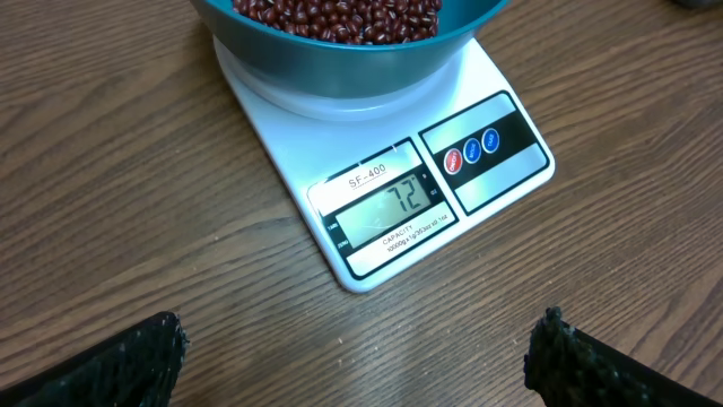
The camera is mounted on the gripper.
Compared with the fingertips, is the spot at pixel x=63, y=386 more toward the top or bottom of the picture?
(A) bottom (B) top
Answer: (A) bottom
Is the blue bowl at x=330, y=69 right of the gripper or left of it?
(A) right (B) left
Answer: (B) left
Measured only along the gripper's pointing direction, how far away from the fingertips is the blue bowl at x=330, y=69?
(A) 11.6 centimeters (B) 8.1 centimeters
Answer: (B) 8.1 centimeters
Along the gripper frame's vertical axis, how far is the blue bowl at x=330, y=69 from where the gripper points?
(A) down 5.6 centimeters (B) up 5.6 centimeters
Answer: (B) up 5.6 centimeters
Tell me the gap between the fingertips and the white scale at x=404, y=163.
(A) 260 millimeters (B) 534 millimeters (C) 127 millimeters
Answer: (C) 127 millimeters
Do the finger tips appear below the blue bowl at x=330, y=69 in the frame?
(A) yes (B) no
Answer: (A) yes
